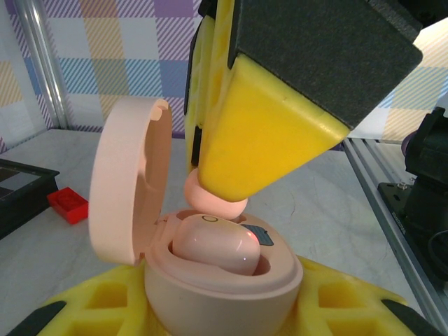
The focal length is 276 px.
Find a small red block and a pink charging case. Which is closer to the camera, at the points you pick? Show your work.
Small red block: at (67, 204), depth ~ 37.9 cm
Pink charging case: at (224, 283), depth ~ 5.2 cm
Comparison: 5.2 < 37.9
Closer: pink charging case
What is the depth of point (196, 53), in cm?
11.0
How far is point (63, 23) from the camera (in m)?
0.640
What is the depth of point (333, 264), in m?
0.313
